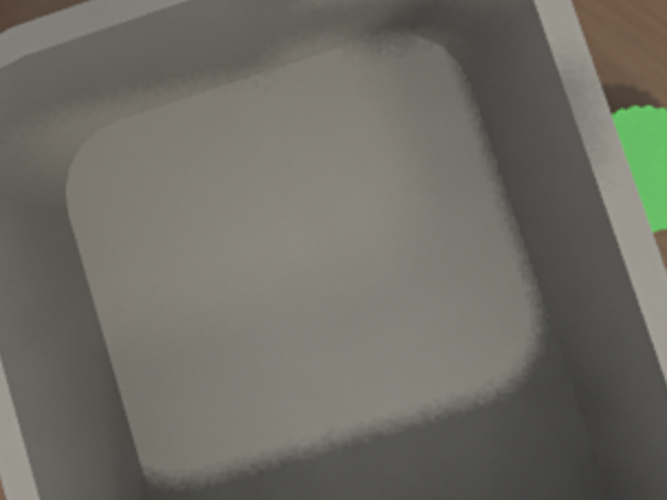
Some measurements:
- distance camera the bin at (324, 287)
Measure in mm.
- It's about 266 millimetres away.
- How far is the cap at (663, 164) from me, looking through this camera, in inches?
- Looks like 10.0 inches.
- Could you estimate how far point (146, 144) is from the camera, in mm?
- About 267 millimetres from the camera.
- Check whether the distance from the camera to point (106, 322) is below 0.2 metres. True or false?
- False.
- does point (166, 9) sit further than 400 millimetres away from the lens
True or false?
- False.
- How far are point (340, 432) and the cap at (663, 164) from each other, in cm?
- Around 11.0 centimetres, point to point.
